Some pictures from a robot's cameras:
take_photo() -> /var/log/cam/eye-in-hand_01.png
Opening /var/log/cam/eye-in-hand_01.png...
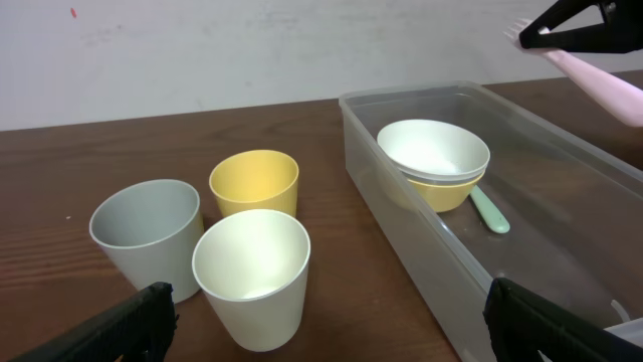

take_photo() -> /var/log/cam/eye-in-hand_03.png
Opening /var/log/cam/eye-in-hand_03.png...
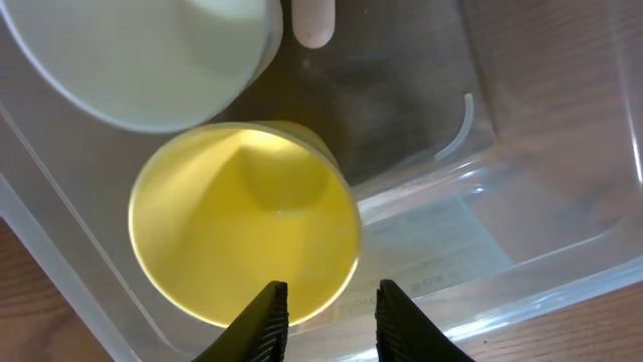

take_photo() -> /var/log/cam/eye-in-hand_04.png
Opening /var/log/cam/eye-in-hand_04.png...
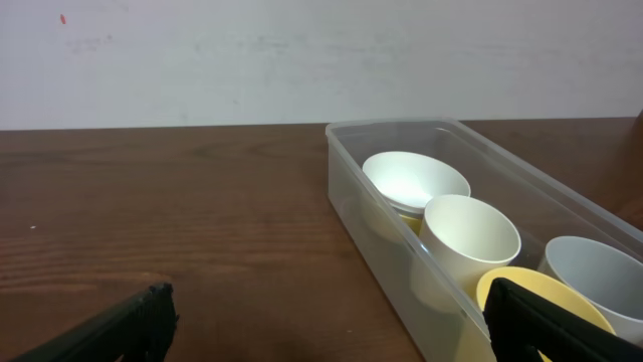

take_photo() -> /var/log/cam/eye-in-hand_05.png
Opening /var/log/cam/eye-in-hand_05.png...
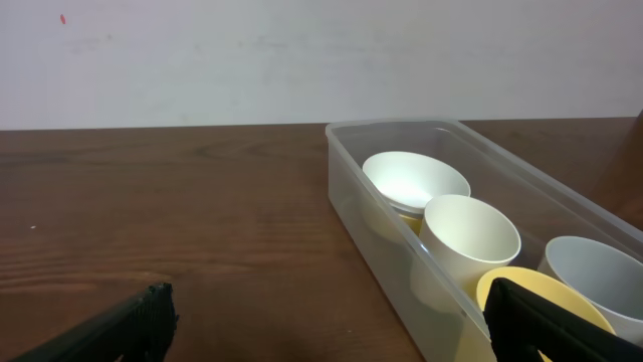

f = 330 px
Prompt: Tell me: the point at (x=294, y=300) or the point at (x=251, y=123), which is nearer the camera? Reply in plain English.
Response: The point at (x=294, y=300) is closer to the camera.

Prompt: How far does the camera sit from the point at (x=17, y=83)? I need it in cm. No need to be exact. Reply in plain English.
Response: Estimated at 48 cm.

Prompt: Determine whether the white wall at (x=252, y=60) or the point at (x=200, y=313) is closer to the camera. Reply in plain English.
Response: The point at (x=200, y=313) is the nearer one.

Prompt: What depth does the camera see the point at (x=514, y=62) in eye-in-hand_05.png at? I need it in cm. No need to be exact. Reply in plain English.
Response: Its depth is about 65 cm.

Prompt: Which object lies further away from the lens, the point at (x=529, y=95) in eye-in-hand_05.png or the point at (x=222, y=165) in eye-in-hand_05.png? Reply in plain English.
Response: The point at (x=529, y=95) in eye-in-hand_05.png is the more distant one.

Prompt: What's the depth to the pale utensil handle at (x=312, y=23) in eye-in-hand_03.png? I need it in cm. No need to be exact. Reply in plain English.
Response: Roughly 16 cm from the viewpoint.

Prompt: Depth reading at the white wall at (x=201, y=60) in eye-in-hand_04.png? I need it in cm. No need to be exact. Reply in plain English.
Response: 51 cm or so.

